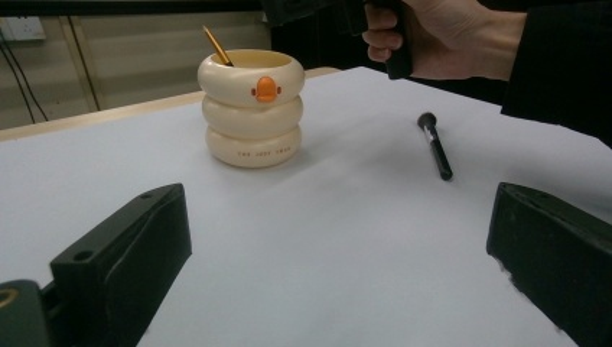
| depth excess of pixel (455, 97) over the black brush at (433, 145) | 17.6 centimeters |
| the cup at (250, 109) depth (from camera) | 28.2 centimeters |
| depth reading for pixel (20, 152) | 31.7 centimeters |
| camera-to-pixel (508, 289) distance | 20.8 centimeters |
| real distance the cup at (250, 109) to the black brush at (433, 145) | 22.0 centimeters |
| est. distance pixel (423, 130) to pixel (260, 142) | 23.8 centimeters |
